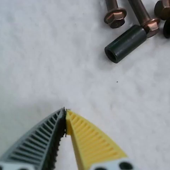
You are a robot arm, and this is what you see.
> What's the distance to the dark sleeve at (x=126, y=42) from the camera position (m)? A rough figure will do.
0.16 m.
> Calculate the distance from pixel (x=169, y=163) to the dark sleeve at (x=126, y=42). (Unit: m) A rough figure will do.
0.12 m.
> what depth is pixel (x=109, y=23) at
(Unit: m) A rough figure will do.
0.18 m.
